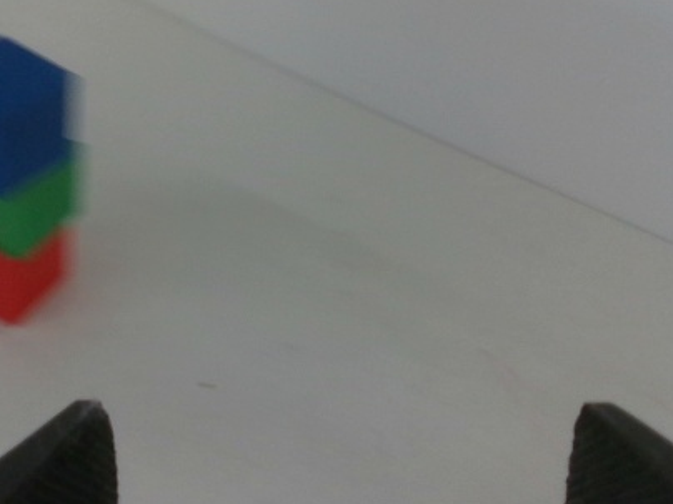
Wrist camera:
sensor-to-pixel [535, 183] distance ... 0.67 meters
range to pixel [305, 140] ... 0.63 meters
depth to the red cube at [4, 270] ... 0.40 meters
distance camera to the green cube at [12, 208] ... 0.38 meters
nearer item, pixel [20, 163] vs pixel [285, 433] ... Pixel [20, 163]
